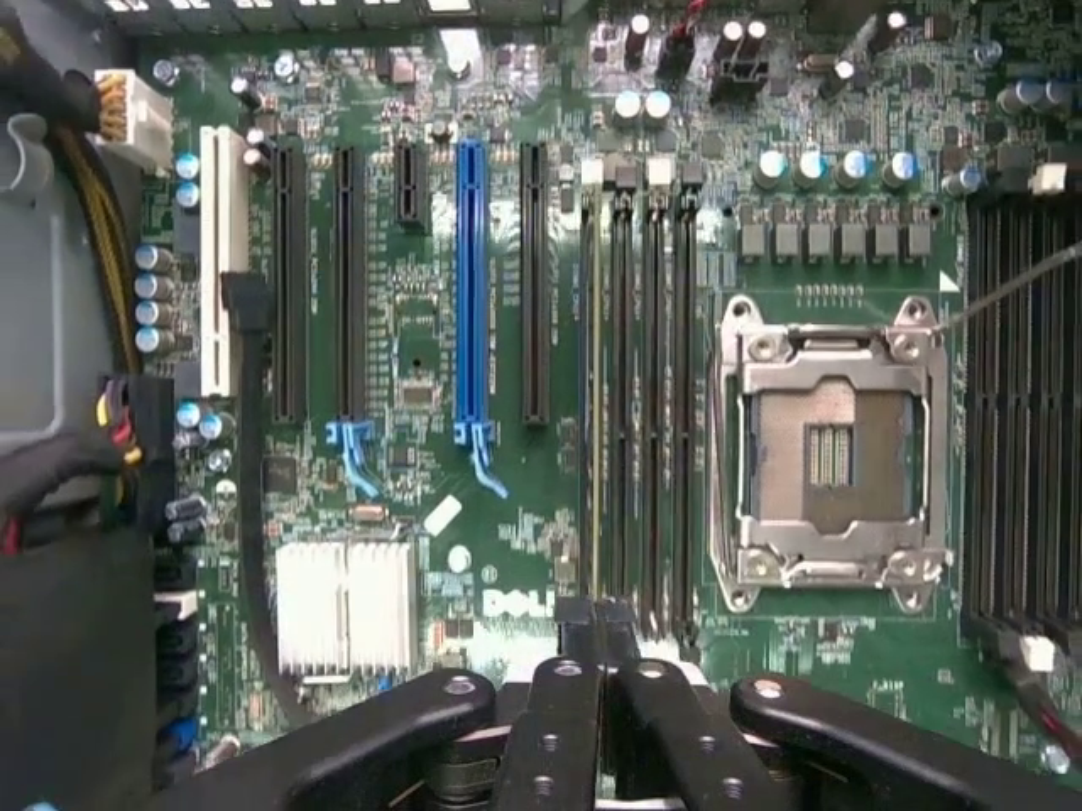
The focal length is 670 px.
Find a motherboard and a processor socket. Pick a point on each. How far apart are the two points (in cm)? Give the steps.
Motherboard: pixel (617, 274), depth ~ 21.9 cm
Processor socket: pixel (829, 413), depth ~ 21.6 cm
Gap in the image plane ~ 8.2 cm
Depth gap = 21.9 - 21.6 = 0.3 cm
Total distance = sqrt(gap in the image plane**2 + depth gap**2) = sqrt(8.2**2 + 0.3**2) = 8.2 cm
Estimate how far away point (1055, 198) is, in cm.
20.2
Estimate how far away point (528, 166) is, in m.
0.215
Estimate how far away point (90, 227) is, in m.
0.212
